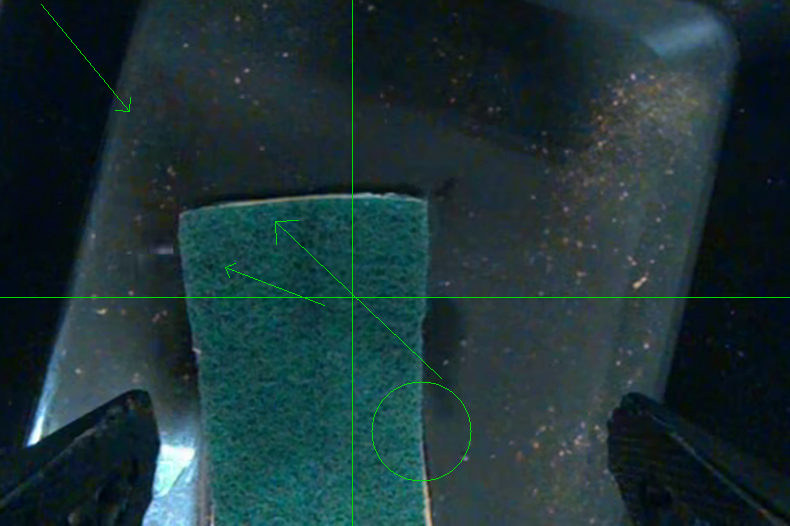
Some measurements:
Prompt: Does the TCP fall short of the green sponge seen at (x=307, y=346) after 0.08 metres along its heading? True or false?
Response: false

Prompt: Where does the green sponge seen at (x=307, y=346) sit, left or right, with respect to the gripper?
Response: left

